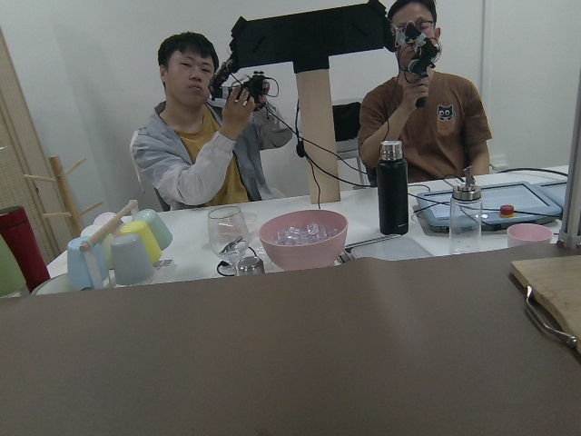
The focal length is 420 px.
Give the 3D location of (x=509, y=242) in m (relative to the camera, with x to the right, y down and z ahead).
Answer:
(0.410, 0.042, 0.790)

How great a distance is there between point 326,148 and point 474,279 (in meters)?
0.699

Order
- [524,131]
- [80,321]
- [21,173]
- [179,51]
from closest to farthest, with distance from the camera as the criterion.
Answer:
1. [80,321]
2. [179,51]
3. [21,173]
4. [524,131]

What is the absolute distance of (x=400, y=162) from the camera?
3.165 feet

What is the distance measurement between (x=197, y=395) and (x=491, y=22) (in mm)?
2538

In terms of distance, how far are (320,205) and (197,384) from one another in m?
0.840

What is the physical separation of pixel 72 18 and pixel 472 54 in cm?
223.1

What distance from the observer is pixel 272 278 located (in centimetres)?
71.1

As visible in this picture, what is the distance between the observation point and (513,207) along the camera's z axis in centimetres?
97.7

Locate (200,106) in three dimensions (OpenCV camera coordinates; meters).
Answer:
(-0.301, -0.377, 1.401)

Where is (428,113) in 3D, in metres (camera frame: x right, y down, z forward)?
(0.504, -0.392, 1.554)

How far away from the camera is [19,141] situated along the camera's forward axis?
179.1 cm

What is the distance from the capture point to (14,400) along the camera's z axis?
0.518 meters

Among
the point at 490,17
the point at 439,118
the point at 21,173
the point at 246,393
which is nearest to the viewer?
the point at 246,393

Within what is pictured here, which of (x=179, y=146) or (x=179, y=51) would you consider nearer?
(x=179, y=51)

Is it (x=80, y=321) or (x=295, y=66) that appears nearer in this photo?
(x=80, y=321)

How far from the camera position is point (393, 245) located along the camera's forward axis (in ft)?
3.004

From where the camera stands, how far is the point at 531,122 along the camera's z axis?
2.488 meters

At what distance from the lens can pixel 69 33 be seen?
233.5 cm

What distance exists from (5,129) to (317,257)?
5.184 ft

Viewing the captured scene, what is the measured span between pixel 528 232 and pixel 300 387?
581mm

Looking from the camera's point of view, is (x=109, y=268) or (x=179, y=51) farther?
(x=179, y=51)

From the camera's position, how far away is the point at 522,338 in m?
0.499
